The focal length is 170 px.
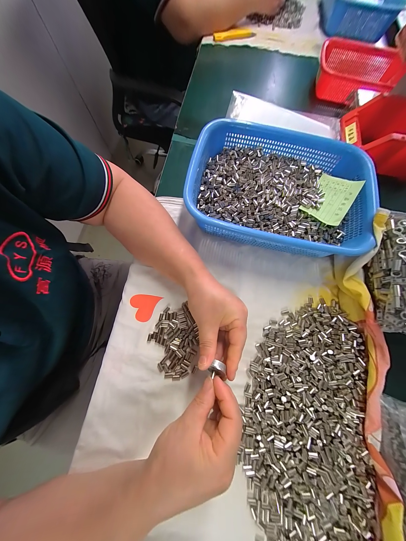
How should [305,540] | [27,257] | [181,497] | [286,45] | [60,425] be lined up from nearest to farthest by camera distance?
[181,497], [27,257], [305,540], [60,425], [286,45]

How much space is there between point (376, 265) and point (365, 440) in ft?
0.739

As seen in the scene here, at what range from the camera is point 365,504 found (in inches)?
7.99

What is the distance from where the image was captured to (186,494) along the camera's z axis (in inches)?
5.58

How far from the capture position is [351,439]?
0.708 ft

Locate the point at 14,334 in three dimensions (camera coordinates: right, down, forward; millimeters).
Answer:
(-185, 63, 169)

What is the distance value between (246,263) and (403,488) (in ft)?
1.034

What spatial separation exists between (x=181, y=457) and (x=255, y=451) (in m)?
0.134

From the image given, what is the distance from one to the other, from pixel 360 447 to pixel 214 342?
229 millimetres

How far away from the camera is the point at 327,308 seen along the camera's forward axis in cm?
27.6

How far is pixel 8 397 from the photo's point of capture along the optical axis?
182 millimetres

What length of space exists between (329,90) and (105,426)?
78.2 centimetres

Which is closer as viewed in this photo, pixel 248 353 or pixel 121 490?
pixel 121 490

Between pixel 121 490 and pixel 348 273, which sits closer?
pixel 121 490

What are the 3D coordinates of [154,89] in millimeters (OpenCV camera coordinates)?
(-177, -661, 630)

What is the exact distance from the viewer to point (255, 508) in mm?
208

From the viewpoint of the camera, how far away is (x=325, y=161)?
1.018ft

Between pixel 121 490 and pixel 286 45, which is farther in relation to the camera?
pixel 286 45

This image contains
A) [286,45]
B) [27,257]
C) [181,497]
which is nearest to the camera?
[181,497]

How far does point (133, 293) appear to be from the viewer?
10.85 inches

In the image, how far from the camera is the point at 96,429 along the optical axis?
0.224 metres

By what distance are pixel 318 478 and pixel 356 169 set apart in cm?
44.1

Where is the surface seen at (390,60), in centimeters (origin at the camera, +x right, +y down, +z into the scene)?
(45.4, -51.1, 41.9)
